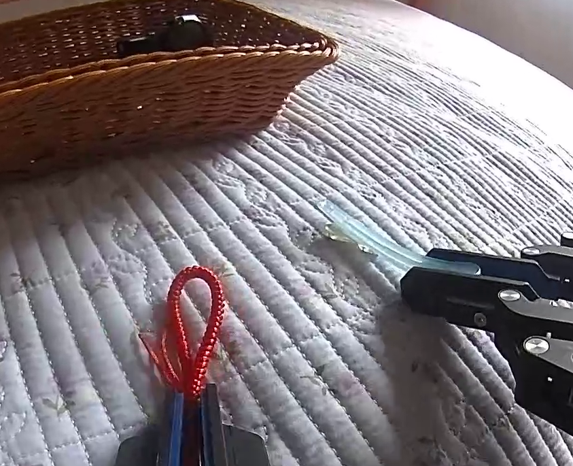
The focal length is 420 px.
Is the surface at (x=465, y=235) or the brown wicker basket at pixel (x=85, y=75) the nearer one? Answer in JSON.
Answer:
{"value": "brown wicker basket at pixel (x=85, y=75)"}
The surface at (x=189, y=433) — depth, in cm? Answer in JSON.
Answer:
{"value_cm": 9.7}
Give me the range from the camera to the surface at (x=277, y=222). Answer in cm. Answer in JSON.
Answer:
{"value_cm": 18.7}
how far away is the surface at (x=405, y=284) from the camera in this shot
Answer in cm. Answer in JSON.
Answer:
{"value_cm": 16.1}
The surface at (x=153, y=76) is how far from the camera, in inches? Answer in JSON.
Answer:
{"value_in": 6.5}
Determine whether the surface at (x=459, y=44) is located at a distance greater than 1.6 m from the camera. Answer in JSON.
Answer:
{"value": false}
